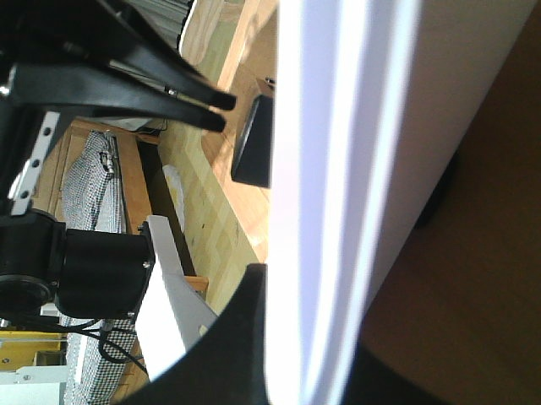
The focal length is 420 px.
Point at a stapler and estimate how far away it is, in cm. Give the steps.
Pixel: (254, 143)
Endpoints: (250, 185), (254, 99)
Span in pixels = √((254 - 250)² + (185 - 99)²) = 86 px
Real span ≈ 2.9 cm
Depth = focal length × real span / span in pixels = 420 × 2.9 / 86 = 14.2 cm
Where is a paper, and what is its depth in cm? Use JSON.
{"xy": [338, 169], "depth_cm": 5.9}
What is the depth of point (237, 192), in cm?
35.7
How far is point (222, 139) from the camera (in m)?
0.404
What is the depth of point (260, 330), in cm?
8.0
